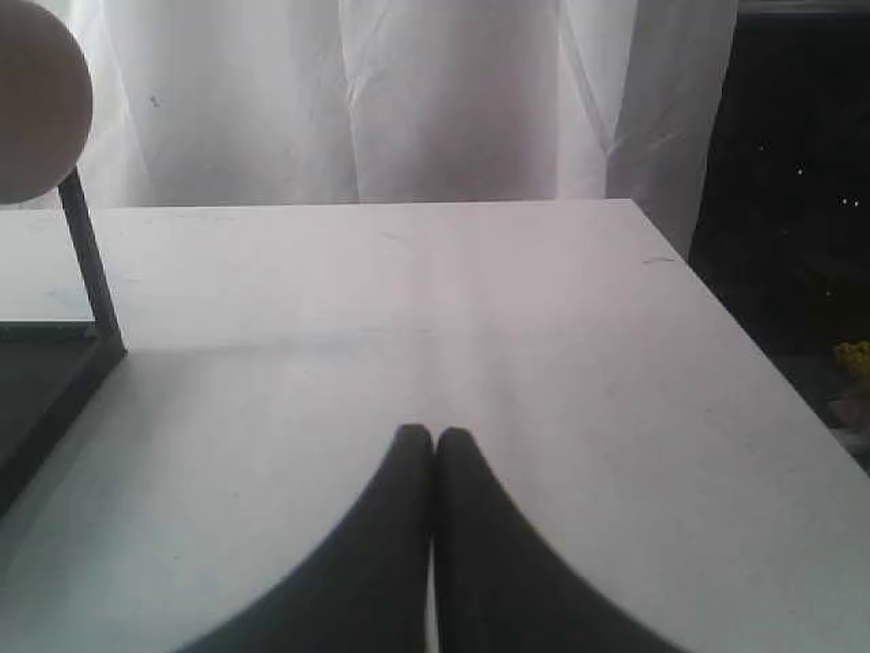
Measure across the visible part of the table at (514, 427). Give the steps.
True size ≈ 46.3 cm
Endpoints: (75, 427), (821, 427)
Size in pixels = 821 - 75 = 746 px
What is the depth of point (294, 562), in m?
0.333
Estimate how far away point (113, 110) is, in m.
0.792
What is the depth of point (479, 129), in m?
0.809
